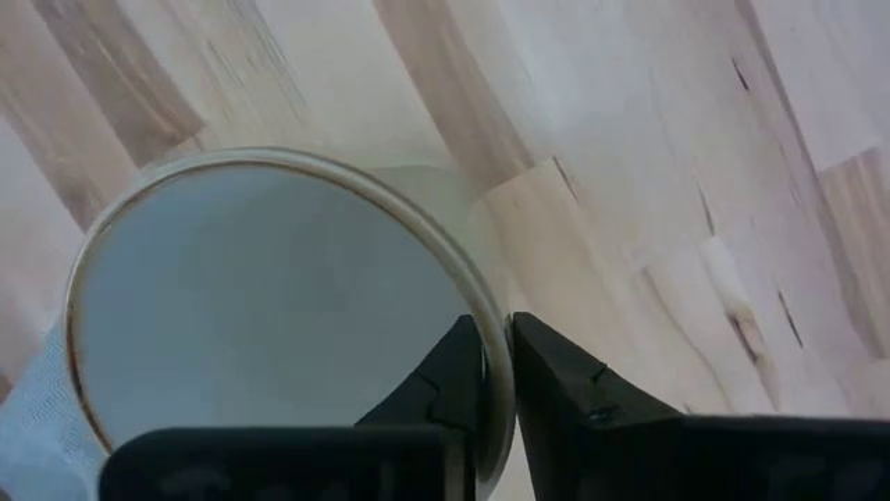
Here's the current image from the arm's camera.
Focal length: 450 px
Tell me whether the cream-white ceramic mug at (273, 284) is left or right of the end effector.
Left
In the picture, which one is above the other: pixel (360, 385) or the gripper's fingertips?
The gripper's fingertips
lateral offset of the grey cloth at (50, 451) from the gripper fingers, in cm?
20.7cm to the left
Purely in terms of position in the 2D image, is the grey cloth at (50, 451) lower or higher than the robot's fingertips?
Lower
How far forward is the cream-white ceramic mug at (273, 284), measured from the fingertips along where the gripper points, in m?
0.008m
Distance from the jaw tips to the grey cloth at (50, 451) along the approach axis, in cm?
7.7cm
